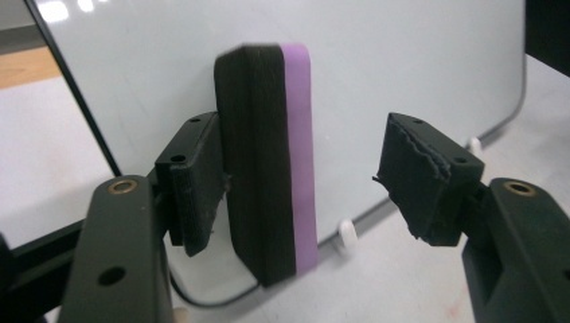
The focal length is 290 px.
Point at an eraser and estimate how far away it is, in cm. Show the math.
Location: (269, 162)
Endpoints: (261, 44), (270, 285)
Span in pixels = √((270 − 261)² + (285 − 44)²) = 241 px
Real span ≈ 10.7 cm
Distance from the camera = focal length × real span / span in pixels = 290 × 10.7 / 241 = 12.9 cm
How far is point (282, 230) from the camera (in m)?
0.134
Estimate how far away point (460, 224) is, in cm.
8.3
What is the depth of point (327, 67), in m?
0.187
